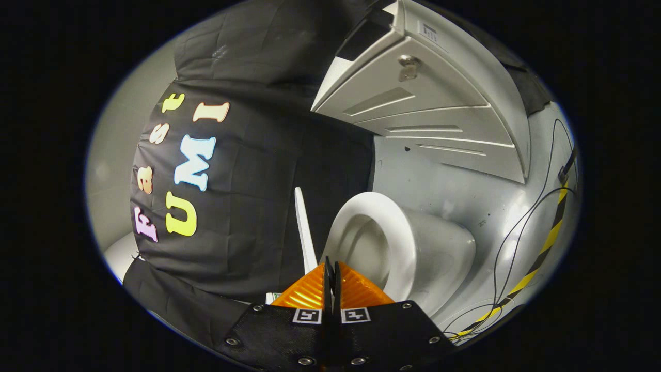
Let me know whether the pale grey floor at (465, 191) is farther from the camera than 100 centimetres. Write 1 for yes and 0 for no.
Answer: 0
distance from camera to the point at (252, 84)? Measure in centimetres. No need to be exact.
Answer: 76 centimetres
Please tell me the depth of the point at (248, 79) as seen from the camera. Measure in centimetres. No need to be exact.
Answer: 67 centimetres
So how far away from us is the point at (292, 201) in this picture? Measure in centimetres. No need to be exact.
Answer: 101 centimetres
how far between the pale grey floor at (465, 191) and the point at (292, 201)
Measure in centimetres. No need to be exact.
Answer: 91 centimetres
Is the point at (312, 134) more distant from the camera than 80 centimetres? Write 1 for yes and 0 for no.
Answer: 1
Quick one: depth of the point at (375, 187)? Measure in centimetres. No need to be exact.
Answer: 115 centimetres
